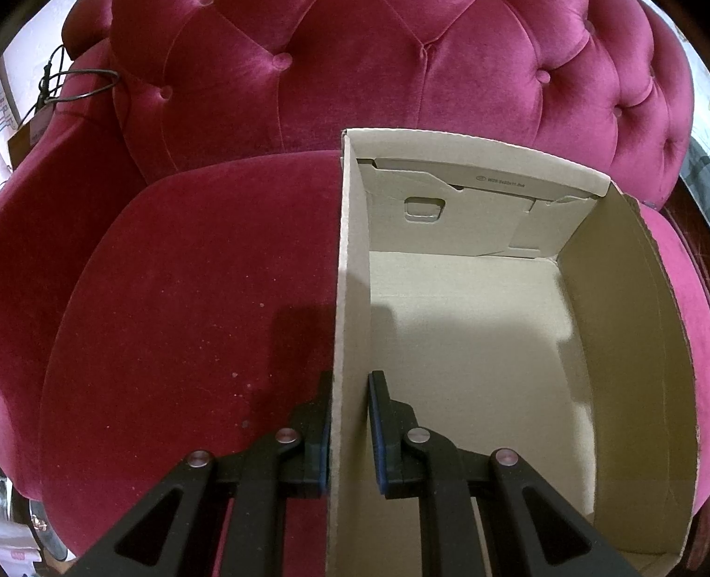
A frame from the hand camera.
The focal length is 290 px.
- Can you tell how far the point at x=171, y=381 is from the camera? Answer in millimeters. Answer in a sentence.
- The z-distance from the camera to the point at x=171, y=381 is 189 mm.
- is the point at x=159, y=248 behind the point at x=353, y=369 depth-wise
Reply YES or NO.
- YES.
- How far is the point at x=428, y=412 from me, looking through this camera? Answer in millimeters. Answer in a sentence.
- The point at x=428, y=412 sits 181 mm from the camera.
- What's the camera's distance to the point at x=463, y=75? Answer in millimeters. Answer in a sentence.
- From the viewpoint of this photo, the point at x=463, y=75 is 270 mm away.
- So how far away from us is the point at x=138, y=121 in this picture? Answer in millimeters. Answer in a sentence.
- The point at x=138, y=121 is at a depth of 300 mm.
- Depth reading at the point at x=187, y=100? Answer in millimeters. Answer in a sentence.
- The distance from the camera to the point at x=187, y=100 is 294 mm.
- What's the length of the vector from the point at x=187, y=100 to the point at x=138, y=121? Answer in millimeters. Answer in a sentence.
- The actual distance between the point at x=187, y=100 and the point at x=138, y=121 is close to 101 mm.
